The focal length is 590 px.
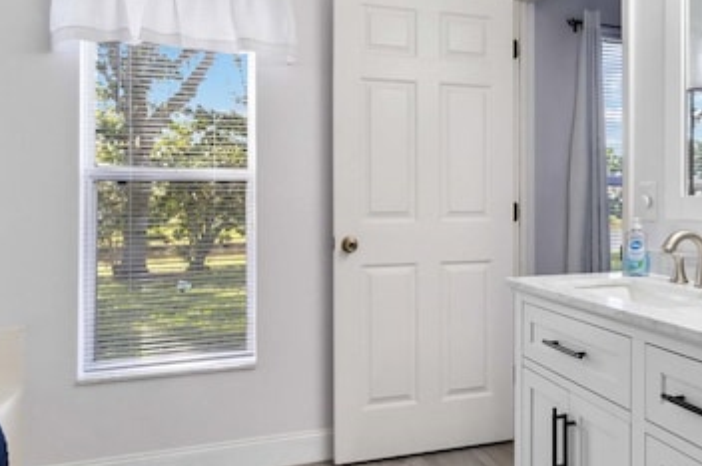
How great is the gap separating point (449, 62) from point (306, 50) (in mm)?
640

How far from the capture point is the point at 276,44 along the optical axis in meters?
2.51

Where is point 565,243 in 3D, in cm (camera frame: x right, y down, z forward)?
(120, 6, 312)

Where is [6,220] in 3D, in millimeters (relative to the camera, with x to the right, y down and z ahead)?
(-1256, -52, 2449)

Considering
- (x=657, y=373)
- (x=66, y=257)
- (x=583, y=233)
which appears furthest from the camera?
(x=583, y=233)

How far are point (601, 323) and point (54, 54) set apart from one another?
2.23 m

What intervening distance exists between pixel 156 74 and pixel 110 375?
47.9 inches

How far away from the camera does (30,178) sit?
8.07 feet

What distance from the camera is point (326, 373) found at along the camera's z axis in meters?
2.71

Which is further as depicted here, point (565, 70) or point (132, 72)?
point (565, 70)

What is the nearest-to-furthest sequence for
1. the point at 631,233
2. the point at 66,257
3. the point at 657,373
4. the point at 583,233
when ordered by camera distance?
the point at 657,373, the point at 631,233, the point at 66,257, the point at 583,233

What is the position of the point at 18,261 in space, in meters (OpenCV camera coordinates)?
(-1.22, 0.11, 2.46)

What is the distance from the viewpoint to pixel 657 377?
113cm

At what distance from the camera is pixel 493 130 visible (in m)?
2.69

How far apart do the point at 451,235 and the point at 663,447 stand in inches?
63.8

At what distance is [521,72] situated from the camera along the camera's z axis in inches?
108

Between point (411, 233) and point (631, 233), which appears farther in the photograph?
point (411, 233)

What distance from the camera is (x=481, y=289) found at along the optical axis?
2.70m

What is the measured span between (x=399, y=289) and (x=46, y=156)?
1479mm

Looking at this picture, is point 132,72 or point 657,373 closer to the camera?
point 657,373

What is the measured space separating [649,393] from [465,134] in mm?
1710

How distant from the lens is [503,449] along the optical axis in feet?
8.81

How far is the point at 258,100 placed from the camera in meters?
2.60
